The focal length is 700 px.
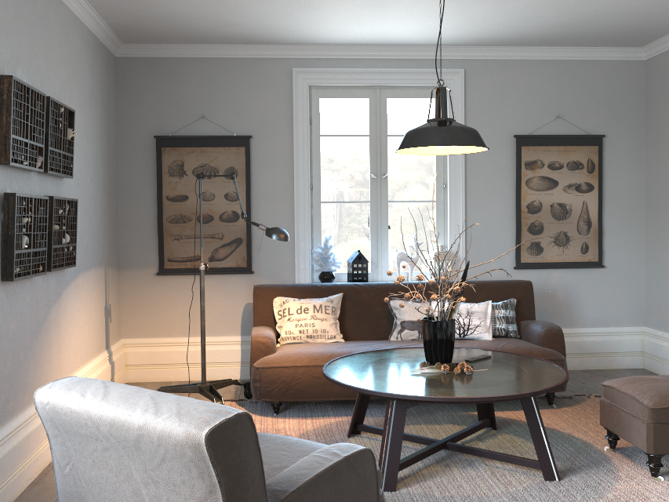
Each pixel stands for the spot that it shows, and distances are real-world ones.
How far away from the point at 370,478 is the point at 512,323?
10.1ft

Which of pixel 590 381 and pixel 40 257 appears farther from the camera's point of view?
pixel 590 381

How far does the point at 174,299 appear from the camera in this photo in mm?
5724

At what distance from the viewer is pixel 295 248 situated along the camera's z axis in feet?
18.9

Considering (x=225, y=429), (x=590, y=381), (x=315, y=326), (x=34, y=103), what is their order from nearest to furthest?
1. (x=225, y=429)
2. (x=34, y=103)
3. (x=315, y=326)
4. (x=590, y=381)

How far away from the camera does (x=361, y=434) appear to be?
4.19m

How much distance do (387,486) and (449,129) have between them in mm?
1783

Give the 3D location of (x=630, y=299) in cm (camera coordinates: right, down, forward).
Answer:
(257, 42, 605)

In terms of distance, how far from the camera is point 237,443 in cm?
179

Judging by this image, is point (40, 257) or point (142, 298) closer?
point (40, 257)

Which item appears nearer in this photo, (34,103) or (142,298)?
(34,103)

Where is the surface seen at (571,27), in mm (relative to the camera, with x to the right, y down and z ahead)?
(1791, -1688, 5257)

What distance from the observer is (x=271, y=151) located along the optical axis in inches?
226

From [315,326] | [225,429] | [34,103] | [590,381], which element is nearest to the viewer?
[225,429]

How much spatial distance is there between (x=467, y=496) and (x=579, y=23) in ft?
11.8

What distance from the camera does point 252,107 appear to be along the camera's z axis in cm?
571

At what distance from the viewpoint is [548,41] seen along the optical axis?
564cm

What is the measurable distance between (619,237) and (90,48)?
14.8 ft

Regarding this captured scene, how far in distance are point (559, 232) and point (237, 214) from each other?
2728 mm

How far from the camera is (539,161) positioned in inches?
232

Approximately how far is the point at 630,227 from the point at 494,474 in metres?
3.33

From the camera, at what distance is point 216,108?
18.7 ft

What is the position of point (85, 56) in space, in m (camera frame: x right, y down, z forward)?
(-1.70, -1.33, 4.73)
